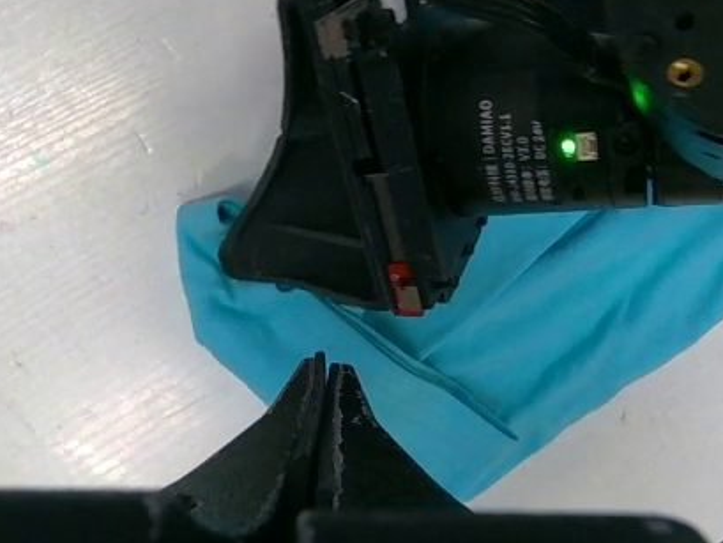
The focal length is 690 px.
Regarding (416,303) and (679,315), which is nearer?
(416,303)

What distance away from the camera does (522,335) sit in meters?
0.316

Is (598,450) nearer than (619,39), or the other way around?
(619,39)

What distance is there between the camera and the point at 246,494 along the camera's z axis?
0.254 feet

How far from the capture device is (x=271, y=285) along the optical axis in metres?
0.278

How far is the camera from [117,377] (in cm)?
28.2

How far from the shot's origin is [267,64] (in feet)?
0.894

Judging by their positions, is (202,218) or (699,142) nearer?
(699,142)

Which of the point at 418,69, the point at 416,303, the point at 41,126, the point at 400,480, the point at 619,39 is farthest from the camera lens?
the point at 41,126

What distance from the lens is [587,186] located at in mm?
180

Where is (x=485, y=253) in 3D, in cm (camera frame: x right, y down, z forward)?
(5.4, -0.7, 30.3)

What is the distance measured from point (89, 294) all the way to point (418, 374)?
0.142 m

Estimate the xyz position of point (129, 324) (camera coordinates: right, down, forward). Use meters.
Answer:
(-0.094, 0.022, 0.279)

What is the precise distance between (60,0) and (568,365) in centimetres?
25.9

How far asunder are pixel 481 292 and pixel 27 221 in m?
0.187

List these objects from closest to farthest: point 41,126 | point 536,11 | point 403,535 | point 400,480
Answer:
point 403,535
point 400,480
point 536,11
point 41,126

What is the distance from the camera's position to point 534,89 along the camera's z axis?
0.174 metres

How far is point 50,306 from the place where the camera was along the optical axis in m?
0.270

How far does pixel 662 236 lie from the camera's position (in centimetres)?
31.9

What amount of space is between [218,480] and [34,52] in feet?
0.731

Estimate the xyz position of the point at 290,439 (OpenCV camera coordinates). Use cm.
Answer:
(-1.0, 2.4, 9.8)

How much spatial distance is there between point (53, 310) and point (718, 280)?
300 millimetres

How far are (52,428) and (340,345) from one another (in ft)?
0.404
